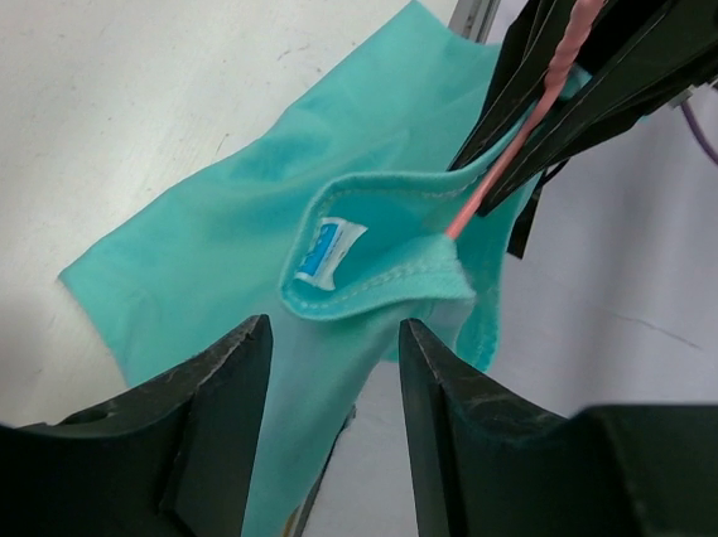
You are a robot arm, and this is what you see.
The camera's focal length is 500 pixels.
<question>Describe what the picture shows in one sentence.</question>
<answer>A turquoise piece of clothing with a blue-and-white label inside its neckline lies partly on a pale surface, with black gripper fingers at the bottom and another black gripper with a twisted pink cord at the upper right.</answer>
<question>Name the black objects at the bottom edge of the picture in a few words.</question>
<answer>Robot gripper fingers</answer>
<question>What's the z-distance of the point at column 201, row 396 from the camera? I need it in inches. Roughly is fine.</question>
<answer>3</answer>
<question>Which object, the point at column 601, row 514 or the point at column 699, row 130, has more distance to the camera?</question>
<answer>point at column 699, row 130</answer>
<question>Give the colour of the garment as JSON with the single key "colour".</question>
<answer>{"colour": "turquoise"}</answer>
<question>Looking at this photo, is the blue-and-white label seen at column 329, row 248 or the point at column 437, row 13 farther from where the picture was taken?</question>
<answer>point at column 437, row 13</answer>
